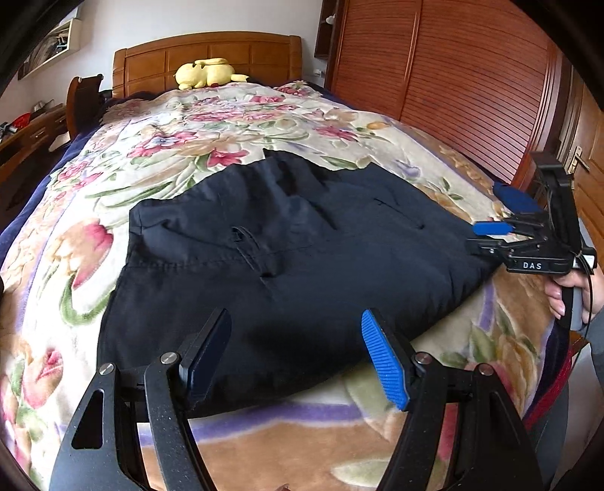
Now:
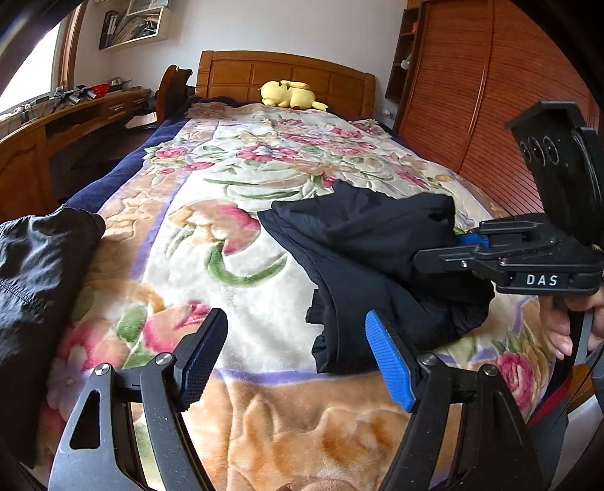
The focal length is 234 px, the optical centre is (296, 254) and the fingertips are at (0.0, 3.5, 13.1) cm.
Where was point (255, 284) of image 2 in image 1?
[92, 320]
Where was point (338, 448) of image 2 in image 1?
out of view
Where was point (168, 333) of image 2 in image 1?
[32, 387]
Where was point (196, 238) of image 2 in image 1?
[58, 274]
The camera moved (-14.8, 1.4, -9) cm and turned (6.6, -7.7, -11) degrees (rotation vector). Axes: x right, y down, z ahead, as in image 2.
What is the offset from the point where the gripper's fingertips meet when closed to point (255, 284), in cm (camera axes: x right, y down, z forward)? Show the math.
In image 1: (92, 320)
Lens distortion: too large to triangulate
Depth by eye: about 27.0 cm
Right of the camera = (x - centre x) * depth / focal length = (255 - 296) * 27.0 / 234 = -4.7 cm
Down from the camera = (y - centre y) * depth / focal length = (284 - 254) * 27.0 / 234 = 3.5 cm
From the fingertips = (right, down, depth) - fingertips = (-4.7, 3.5, 27.0) - (0.0, 3.5, 13.1) = (-4.7, 0.0, 13.9) cm
If I closed now, would that point be between the fingertips? no
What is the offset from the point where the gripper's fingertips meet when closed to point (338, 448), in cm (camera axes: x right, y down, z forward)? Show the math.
In image 1: out of view, so can't triangulate
Depth by eye: about 12.7 cm
Right of the camera: about 3.1 cm
Down from the camera: about 14.4 cm
From the fingertips = (right, down, depth) - fingertips = (3.1, 14.4, 12.7) - (0.0, 3.5, 13.1) = (3.1, 10.9, -0.4) cm
If I closed now, would that point be between the fingertips? no
